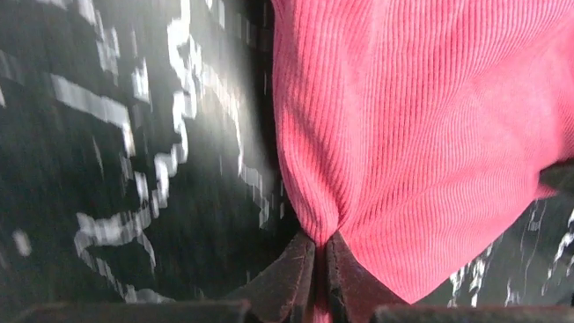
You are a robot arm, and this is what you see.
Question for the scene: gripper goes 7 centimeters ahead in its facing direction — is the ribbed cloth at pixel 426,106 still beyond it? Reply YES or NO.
NO
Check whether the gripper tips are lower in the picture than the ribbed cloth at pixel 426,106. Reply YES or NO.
YES.
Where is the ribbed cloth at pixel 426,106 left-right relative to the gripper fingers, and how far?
Probably 1.6 inches right.
